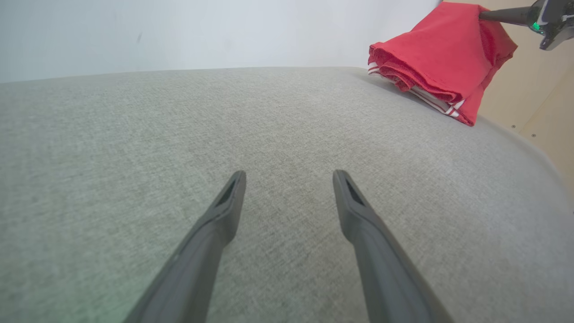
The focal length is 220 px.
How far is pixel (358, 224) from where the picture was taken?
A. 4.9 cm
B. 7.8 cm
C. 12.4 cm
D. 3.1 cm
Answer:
B. 7.8 cm
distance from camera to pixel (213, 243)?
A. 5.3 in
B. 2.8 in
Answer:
B. 2.8 in
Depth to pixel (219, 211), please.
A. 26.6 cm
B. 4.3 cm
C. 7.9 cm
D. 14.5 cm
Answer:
C. 7.9 cm
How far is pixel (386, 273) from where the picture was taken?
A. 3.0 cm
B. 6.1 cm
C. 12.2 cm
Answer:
B. 6.1 cm
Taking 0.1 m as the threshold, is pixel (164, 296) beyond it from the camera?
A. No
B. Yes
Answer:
A. No
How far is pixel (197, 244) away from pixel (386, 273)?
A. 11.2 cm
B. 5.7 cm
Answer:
B. 5.7 cm
